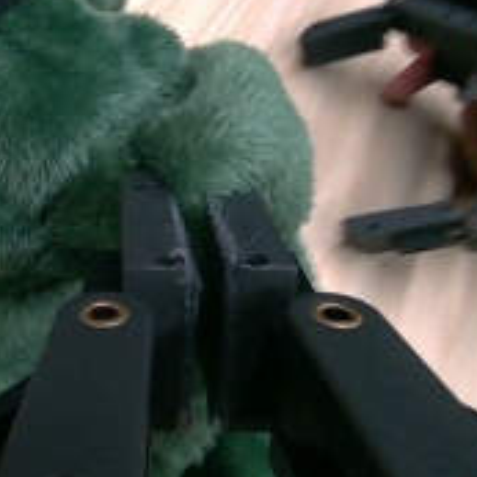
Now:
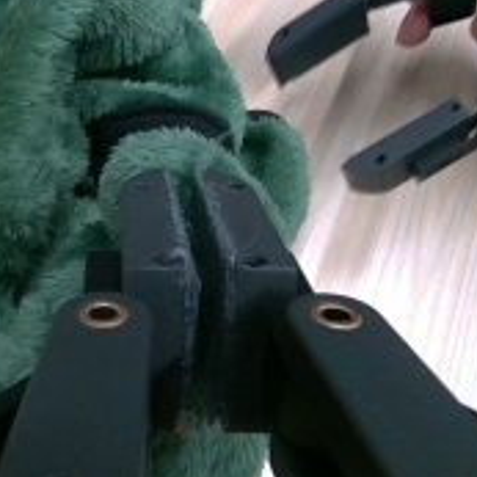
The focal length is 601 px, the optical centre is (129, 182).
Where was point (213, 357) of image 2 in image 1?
on the gripper
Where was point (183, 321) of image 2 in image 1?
on the gripper
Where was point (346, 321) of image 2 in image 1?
on the gripper
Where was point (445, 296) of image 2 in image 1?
hidden
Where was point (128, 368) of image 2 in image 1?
on the gripper
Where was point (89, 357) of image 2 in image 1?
on the gripper
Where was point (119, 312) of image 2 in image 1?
on the gripper
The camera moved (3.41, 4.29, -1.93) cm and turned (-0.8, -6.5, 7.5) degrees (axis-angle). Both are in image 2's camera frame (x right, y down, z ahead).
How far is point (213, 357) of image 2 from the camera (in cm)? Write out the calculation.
Match in image 1: it moves with the camera, so can't triangulate
Depth by eye: about 8.5 cm
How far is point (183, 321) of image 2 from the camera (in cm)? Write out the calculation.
Match in image 1: it moves with the camera, so can't triangulate
Depth by eye: about 8.2 cm
